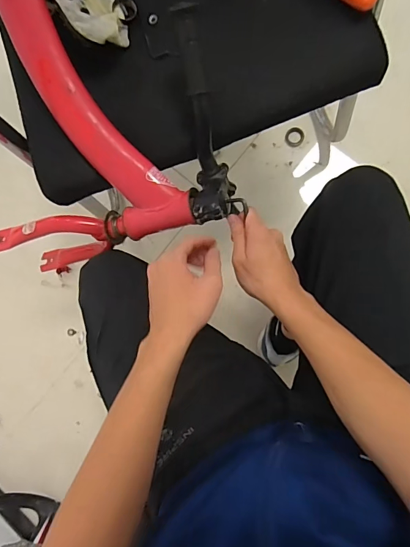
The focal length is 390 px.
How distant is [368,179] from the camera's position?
0.473 m

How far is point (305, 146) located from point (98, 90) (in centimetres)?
55.4

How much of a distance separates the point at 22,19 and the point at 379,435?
589mm

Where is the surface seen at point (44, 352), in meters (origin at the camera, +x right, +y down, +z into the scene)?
(-0.424, 0.208, 1.023)

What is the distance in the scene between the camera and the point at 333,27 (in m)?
0.484

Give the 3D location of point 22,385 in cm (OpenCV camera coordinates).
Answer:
(-48.3, 29.6, 102.2)

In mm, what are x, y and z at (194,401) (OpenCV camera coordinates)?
(-13, 157, 482)

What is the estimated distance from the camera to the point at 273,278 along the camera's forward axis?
0.444 m

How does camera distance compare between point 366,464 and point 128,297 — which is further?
point 128,297

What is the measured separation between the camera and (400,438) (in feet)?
1.091

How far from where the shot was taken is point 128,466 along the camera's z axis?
0.351 m

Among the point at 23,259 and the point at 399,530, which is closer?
the point at 399,530

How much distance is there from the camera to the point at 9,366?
103.0cm

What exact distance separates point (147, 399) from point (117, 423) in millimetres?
34

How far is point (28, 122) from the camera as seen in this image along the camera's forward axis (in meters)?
0.529

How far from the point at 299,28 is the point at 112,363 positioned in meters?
0.489

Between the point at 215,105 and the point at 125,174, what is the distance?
6.12 inches

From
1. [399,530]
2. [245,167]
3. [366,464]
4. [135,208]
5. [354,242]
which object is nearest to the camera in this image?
[399,530]

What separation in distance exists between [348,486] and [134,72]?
21.12 inches

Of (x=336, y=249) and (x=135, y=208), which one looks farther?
(x=135, y=208)

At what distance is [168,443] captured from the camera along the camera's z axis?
0.437m

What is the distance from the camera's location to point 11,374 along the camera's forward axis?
102.7 centimetres

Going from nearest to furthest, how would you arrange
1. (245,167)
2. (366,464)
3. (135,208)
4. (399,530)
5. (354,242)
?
(399,530) < (366,464) < (354,242) < (135,208) < (245,167)
